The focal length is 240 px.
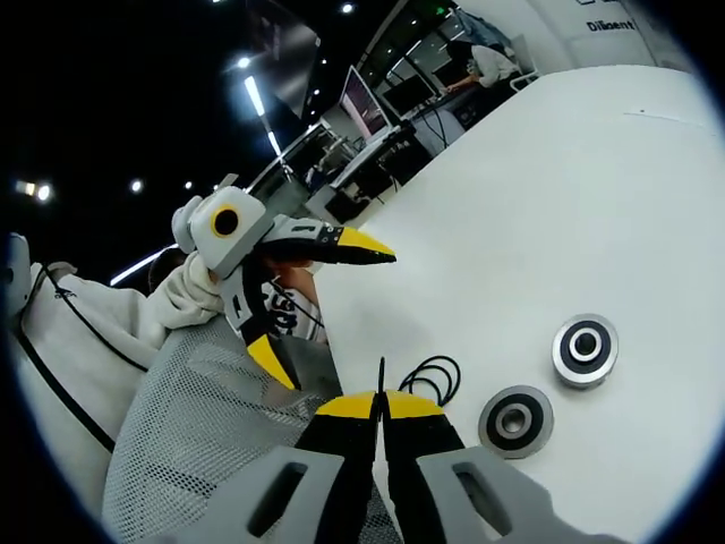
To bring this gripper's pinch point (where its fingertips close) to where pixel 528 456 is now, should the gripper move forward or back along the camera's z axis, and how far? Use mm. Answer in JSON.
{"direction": "back", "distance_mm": 50}

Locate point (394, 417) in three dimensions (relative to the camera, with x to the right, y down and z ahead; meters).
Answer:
(0.008, 0.054, 0.082)

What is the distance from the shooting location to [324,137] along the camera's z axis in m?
3.656

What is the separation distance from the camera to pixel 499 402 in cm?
10.4

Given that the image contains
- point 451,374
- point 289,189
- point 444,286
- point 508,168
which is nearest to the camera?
point 451,374

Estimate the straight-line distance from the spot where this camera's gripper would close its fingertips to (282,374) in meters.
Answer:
0.077

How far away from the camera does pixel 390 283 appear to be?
0.297 m

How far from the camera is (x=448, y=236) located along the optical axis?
0.277 metres

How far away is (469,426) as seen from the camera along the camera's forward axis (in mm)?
119

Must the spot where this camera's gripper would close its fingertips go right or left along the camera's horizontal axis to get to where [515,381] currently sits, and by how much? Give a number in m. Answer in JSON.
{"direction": "right", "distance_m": 0.083}

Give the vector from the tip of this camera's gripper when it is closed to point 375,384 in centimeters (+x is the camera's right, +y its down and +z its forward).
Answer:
(-0.2, 3.2, 7.3)

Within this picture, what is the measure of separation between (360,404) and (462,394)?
85 mm

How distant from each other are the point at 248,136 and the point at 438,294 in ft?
15.234

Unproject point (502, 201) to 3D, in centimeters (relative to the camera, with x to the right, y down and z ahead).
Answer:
(15.3, -9.2, 24.4)

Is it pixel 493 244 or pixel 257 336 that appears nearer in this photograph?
pixel 257 336

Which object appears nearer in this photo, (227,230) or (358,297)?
(227,230)

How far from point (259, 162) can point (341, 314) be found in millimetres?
5129

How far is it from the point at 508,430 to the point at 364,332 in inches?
7.58

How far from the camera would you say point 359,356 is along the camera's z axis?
242 mm

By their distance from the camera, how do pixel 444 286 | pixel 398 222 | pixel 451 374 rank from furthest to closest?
pixel 398 222 → pixel 444 286 → pixel 451 374

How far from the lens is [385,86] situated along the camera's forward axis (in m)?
3.228

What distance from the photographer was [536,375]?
0.111 metres

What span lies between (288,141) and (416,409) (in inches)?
203.69

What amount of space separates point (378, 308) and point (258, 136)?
15.541 ft

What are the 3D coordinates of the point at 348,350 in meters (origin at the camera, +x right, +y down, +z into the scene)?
(-0.028, 0.081, 0.261)

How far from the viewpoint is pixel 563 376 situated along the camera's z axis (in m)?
0.086
